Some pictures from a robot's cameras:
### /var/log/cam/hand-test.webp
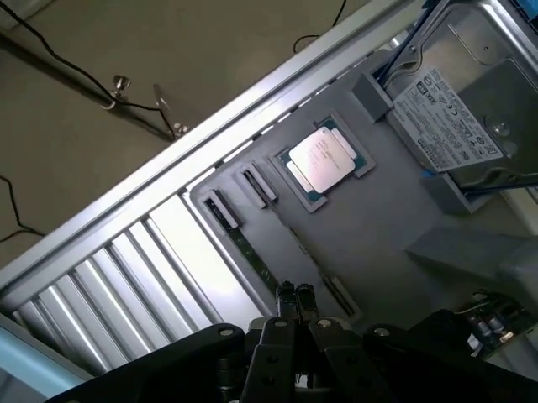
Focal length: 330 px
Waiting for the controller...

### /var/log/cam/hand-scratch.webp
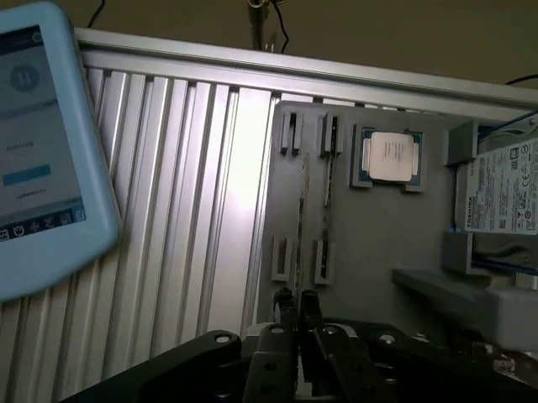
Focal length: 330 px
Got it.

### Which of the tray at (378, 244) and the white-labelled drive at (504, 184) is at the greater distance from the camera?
tray

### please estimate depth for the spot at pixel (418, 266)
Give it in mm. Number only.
293

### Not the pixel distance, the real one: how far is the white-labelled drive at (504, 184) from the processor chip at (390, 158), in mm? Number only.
86

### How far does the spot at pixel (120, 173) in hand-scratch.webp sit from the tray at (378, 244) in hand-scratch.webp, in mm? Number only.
240

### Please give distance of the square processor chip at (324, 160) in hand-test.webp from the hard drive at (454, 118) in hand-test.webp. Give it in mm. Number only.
96

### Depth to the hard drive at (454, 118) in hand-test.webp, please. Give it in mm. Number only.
186

